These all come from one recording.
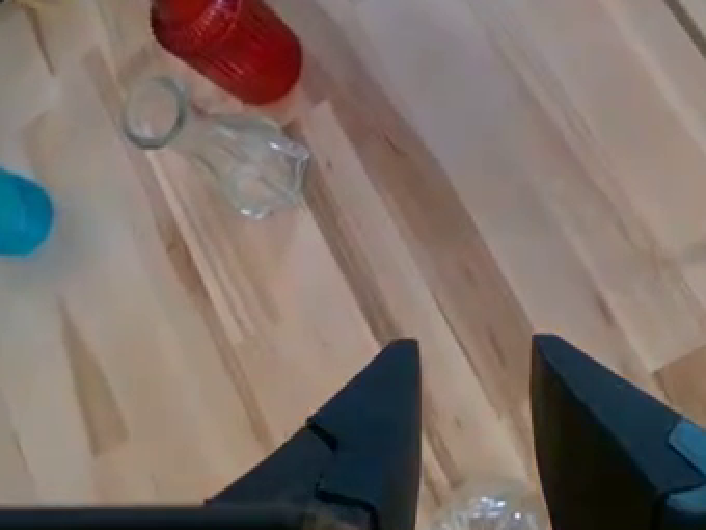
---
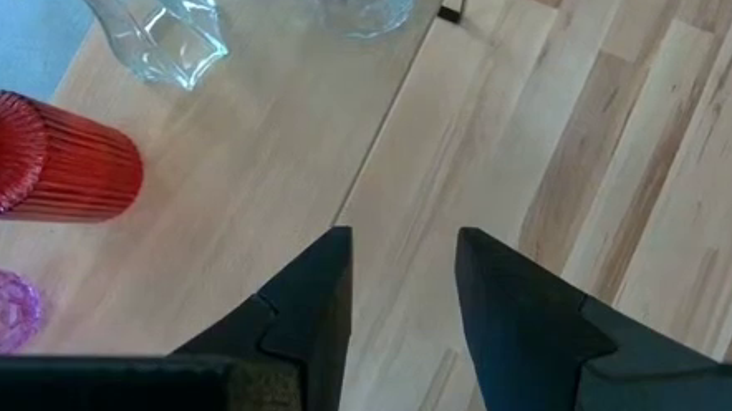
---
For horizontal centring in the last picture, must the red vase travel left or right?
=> right
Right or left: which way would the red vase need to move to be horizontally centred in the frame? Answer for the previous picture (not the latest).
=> right
